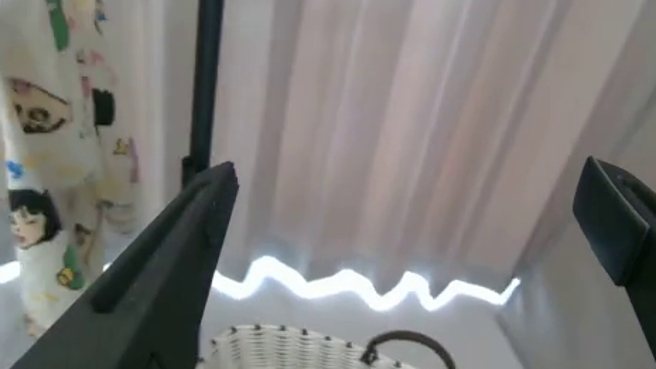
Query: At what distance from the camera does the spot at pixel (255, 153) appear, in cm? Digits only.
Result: 120.2
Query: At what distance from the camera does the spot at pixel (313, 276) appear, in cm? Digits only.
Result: 146.5
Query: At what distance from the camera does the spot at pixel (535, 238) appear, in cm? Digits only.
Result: 141.8
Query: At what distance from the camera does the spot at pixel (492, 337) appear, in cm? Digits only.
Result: 143.2
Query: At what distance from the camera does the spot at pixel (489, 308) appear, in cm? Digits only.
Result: 152.4
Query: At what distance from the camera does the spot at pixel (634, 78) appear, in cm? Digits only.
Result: 109.5
